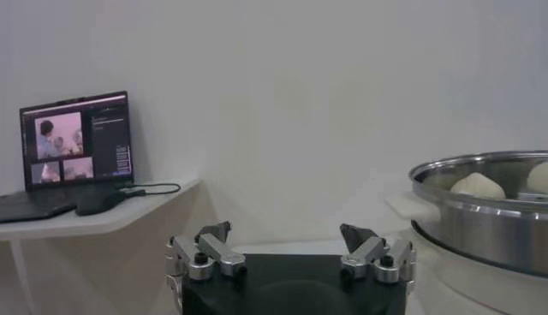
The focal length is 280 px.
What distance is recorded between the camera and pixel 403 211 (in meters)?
0.36

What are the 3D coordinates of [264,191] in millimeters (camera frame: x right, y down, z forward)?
(-30, 88, 762)

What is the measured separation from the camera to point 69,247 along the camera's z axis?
896mm

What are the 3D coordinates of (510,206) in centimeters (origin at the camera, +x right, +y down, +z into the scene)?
(22.9, 4.7, 27.1)

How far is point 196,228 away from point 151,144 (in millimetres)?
272

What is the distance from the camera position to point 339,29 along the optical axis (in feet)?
2.25

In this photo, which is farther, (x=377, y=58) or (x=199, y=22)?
(x=199, y=22)

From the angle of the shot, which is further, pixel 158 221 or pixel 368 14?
pixel 158 221

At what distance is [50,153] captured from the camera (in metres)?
0.81

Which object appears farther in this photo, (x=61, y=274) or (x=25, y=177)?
(x=61, y=274)

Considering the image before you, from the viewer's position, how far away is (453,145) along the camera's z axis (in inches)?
26.37

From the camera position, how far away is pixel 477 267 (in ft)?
1.01

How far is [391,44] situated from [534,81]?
0.32 meters

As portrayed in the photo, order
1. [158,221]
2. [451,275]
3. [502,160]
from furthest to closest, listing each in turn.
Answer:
[158,221]
[502,160]
[451,275]

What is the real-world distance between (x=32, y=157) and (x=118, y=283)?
1.512 feet

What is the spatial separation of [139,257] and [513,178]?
939 millimetres

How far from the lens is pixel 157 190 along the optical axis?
25.12 inches

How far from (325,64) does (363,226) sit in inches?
16.60

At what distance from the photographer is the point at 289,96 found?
72.3 cm

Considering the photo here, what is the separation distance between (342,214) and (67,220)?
0.60m

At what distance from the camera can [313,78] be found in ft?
2.32

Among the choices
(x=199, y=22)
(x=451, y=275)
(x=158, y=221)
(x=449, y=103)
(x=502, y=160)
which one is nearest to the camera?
(x=451, y=275)

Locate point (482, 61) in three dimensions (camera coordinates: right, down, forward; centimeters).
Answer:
(47.6, -22.4, 64.0)
